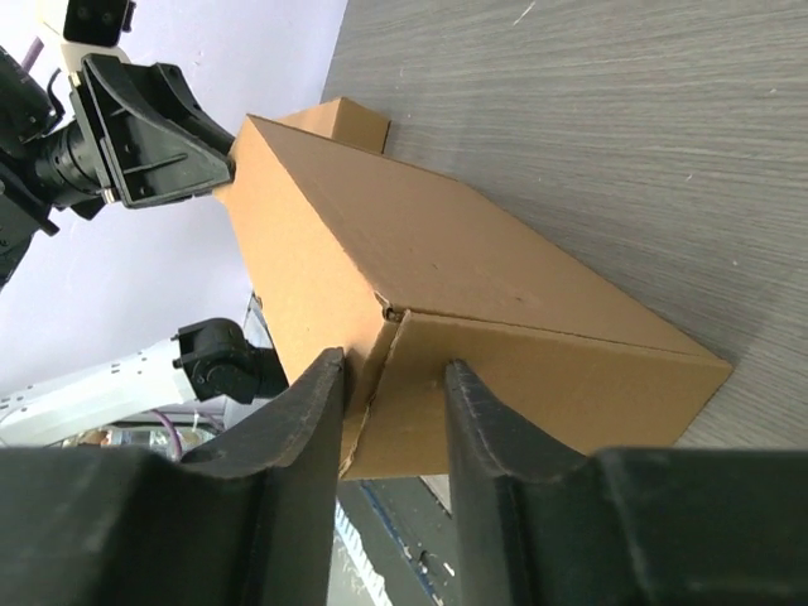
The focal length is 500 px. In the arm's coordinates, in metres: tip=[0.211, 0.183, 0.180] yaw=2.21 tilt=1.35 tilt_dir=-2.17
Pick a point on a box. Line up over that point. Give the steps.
Box: pixel (376, 258)
Where the gripper would land: (687, 398)
Offset right in the image: about -0.005 m
Offset up in the image: about 0.035 m
Image right, in the arm's axes = (cos(yaw), sin(yaw)) = (cos(2.21), sin(2.21)) = (-0.597, 0.803)
Image up, in the arm's axes = (-sin(yaw), cos(yaw)) = (-0.803, -0.597)
Move = offset right * image right + offset up * image up = -0.005 * (-0.597, 0.803) + 0.035 * (-0.803, -0.597) = (-0.025, -0.025) m
Goal = tip + move = (0.211, 0.183) + (-0.025, -0.025) = (0.186, 0.158) m
Distance to move = sqrt((-0.025)^2 + (-0.025)^2) = 0.035 m
Already lined up (within 0.02 m)? 0.035 >= 0.02, so no
